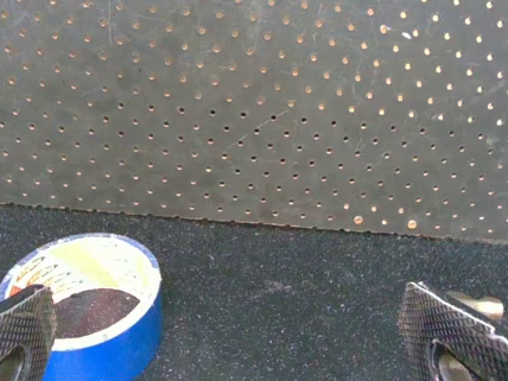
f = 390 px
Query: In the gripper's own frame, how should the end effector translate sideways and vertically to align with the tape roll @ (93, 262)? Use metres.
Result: It's 0.100 metres left and 0.115 metres down in the gripper's frame.
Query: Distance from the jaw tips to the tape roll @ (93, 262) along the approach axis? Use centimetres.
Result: About 13.8 centimetres along the axis.
